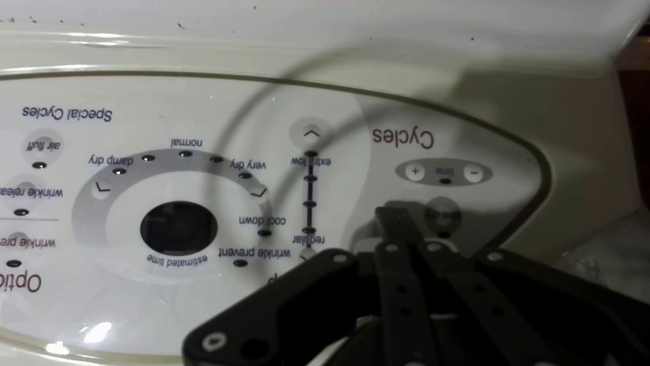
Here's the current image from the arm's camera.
What is the direct line distance between the spot at pixel (x=594, y=136) and the spot at pixel (x=523, y=248)?
[a] 75 millimeters
[b] 160 millimeters
Answer: [a] 75 millimeters
what depth is the spot at pixel (x=523, y=248) at
[a] 41 millimeters
[b] 178 millimeters
[c] 86 millimeters
[d] 369 millimeters
Answer: [b] 178 millimeters
Give me the direct distance from the spot at pixel (x=482, y=124) to the spot at pixel (x=521, y=214).
[a] 69 millimeters
[b] 49 millimeters
Answer: [b] 49 millimeters
In this picture, how far from the camera is the spot at pixel (x=54, y=281)?
[a] 298 millimeters
[b] 164 millimeters
Answer: [b] 164 millimeters
Does the gap between the lens and the spot at pixel (x=521, y=214) exceed 400 millimeters?
[a] No
[b] Yes
Answer: [a] No
Next, the distance between the spot at pixel (x=487, y=34) and the spot at pixel (x=365, y=44).
[a] 119 millimeters
[b] 65 millimeters
Answer: [b] 65 millimeters
Estimate how far from the lens the spot at pixel (x=487, y=34) is.
[a] 199 millimeters
[b] 121 millimeters
[c] 74 millimeters
Answer: [a] 199 millimeters
